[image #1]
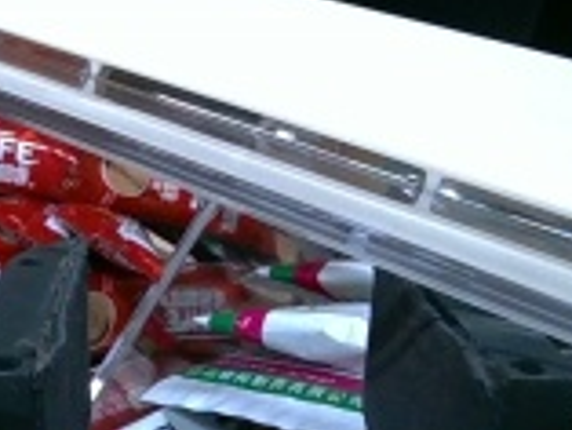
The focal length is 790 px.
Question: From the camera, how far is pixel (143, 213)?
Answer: Approx. 20.5 cm.

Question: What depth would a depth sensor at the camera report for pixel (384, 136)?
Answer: Approx. 17.0 cm.

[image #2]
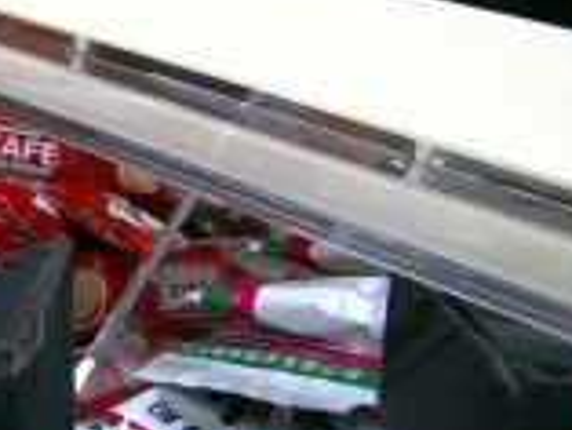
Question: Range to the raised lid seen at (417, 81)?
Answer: Approx. 18.1 cm.

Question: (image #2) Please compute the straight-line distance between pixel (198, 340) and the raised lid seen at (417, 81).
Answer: Approx. 7.6 cm.

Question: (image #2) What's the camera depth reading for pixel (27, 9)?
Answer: Approx. 20.1 cm.

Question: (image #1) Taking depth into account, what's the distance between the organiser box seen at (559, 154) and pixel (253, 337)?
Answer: Approx. 7.4 cm.

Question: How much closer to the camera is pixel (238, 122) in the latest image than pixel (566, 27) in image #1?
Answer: 151.4 cm.

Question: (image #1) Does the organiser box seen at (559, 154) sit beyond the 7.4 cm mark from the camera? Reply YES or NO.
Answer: YES.

